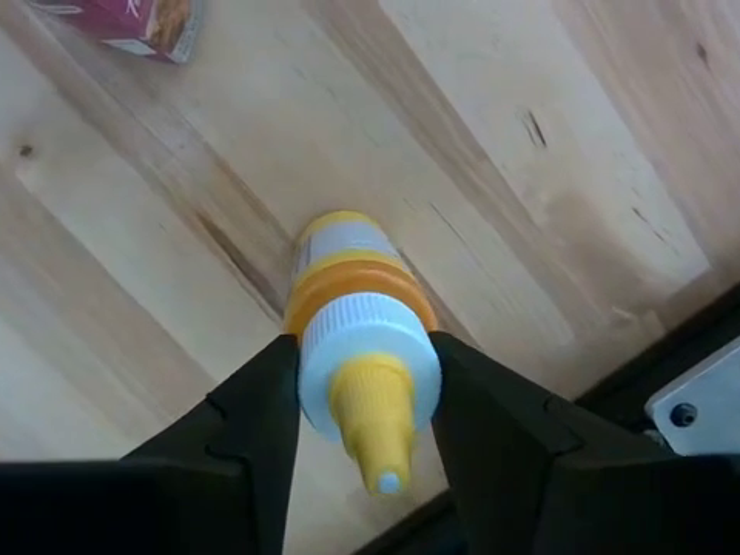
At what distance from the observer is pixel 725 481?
3.9 centimetres

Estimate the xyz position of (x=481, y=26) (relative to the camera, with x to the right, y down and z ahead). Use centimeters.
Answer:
(3.6, -8.2, 16.8)

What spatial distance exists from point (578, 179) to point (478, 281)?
0.050m

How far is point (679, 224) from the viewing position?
195 millimetres

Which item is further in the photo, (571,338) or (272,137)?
(571,338)

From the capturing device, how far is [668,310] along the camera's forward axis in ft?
0.668

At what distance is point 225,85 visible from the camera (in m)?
0.163

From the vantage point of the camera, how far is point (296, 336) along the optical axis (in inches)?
4.02

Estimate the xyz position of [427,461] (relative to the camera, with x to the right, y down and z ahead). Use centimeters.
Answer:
(2.3, 7.6, 21.0)

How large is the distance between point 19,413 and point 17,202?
83 millimetres

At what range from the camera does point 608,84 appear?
178 mm

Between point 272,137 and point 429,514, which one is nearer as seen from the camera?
point 272,137

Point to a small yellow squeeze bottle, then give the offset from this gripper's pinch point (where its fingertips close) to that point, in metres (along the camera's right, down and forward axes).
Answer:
(350, 347), offset (-0.004, -0.005, -0.019)

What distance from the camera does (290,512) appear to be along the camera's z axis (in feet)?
0.686

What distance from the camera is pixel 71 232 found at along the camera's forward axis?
0.554ft

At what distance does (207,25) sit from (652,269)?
181 mm

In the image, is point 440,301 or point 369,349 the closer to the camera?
point 369,349

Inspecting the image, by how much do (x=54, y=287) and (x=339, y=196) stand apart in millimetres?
109
